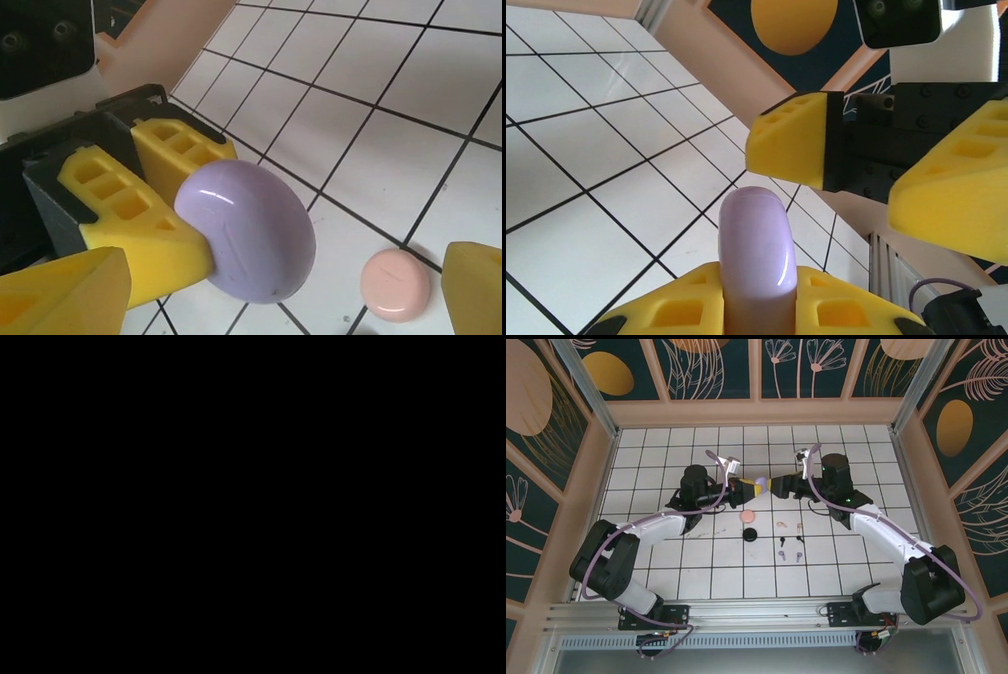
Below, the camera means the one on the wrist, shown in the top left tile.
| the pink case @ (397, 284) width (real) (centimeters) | 5 |
